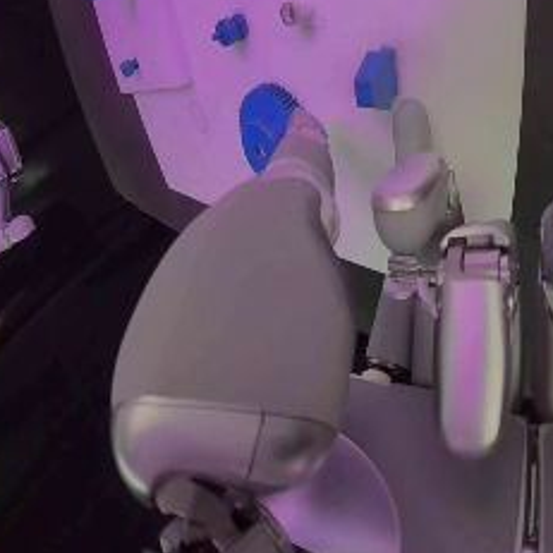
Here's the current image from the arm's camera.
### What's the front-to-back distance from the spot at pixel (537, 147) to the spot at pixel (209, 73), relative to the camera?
~0.120 m

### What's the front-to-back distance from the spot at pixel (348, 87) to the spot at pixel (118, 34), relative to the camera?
~0.116 m

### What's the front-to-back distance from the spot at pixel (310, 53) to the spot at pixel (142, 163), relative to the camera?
~0.263 m

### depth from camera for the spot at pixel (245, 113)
~0.198 m

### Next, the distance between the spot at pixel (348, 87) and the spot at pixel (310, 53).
~0.026 m

